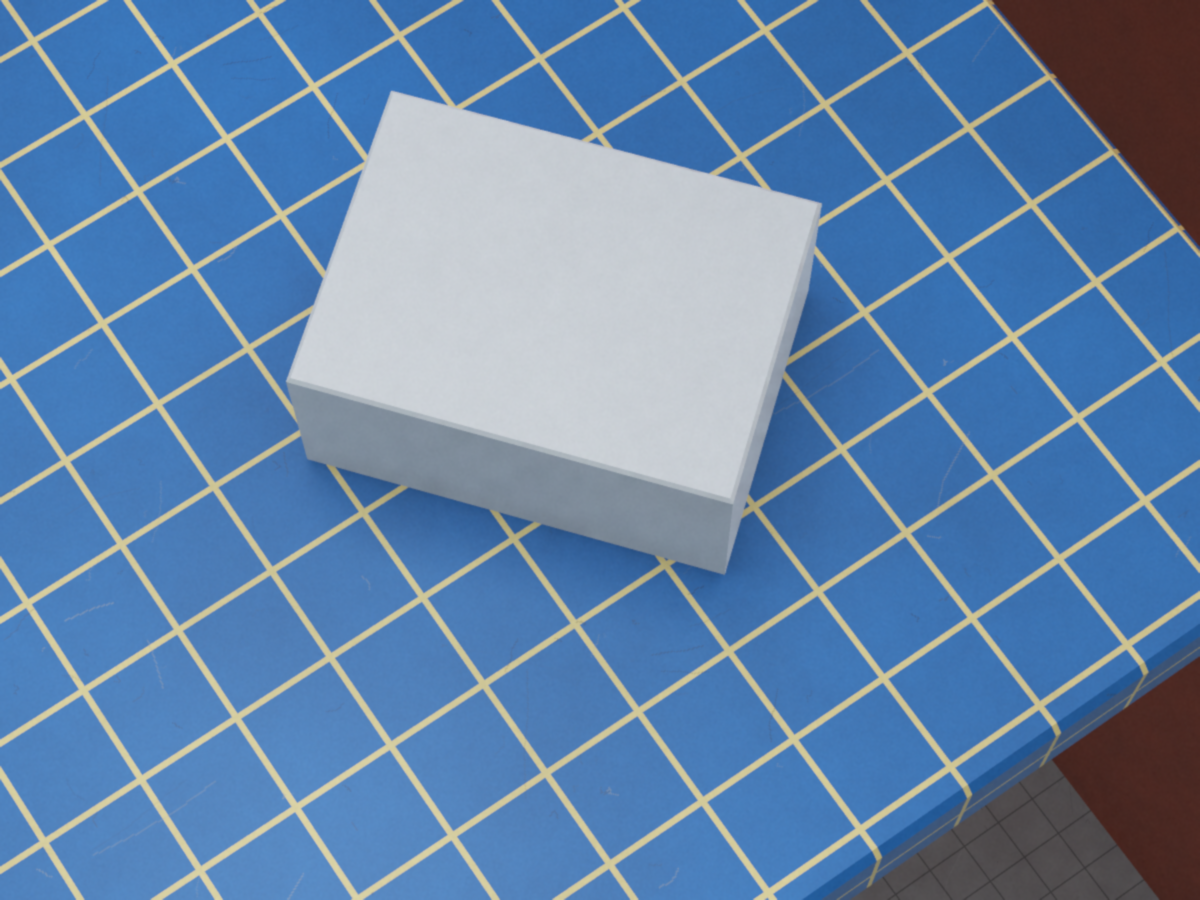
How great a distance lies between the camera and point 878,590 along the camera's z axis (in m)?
0.608

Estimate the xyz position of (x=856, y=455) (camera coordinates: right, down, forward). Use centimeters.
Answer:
(5.6, 0.1, 61.9)

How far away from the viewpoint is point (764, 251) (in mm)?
587

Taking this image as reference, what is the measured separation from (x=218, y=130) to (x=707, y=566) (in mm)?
152

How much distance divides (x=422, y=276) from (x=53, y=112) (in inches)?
4.61

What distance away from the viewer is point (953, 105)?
2.133ft

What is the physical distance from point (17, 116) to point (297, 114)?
0.064m

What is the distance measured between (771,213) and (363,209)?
84 mm

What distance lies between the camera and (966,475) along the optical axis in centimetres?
61.8

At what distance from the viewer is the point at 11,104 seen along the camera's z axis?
0.651 m

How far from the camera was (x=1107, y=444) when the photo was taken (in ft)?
2.035

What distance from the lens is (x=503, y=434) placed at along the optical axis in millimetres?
573

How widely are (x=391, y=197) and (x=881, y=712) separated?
0.487 ft

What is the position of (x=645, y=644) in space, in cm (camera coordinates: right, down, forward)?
(1.0, 4.1, 60.4)

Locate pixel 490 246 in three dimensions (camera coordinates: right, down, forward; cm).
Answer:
(-2.3, -4.2, 58.8)

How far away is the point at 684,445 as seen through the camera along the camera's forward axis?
1.876 feet

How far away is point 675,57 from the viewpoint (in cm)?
65.5

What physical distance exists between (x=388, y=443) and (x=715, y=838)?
10.6 cm
